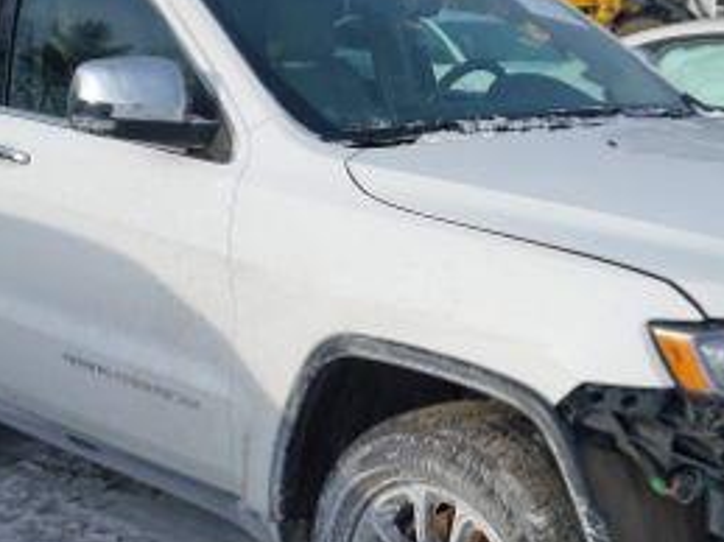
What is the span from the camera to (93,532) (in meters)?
4.78

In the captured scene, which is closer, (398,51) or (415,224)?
(415,224)

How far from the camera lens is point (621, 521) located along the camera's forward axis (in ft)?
9.24

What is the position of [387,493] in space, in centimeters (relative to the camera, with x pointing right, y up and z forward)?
(6, -52, 327)

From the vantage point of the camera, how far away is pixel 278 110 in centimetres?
364

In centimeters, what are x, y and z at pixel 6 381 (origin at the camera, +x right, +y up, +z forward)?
(-111, -35, 448)

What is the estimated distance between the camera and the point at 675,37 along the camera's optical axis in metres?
8.13

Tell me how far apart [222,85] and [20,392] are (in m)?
1.31

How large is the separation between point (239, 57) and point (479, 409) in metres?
1.18

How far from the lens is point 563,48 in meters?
4.55

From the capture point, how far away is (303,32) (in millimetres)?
3952

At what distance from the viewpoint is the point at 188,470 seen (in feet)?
12.7

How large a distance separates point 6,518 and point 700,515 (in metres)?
2.83

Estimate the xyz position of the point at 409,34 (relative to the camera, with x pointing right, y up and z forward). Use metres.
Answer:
(0.14, 0.67, 4.14)

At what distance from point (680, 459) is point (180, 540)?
7.66ft

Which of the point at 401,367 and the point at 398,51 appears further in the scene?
the point at 398,51

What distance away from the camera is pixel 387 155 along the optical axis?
3493 millimetres

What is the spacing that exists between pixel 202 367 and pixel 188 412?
0.15 metres

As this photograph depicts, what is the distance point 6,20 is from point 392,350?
2010mm

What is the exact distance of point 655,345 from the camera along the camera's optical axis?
9.07 feet
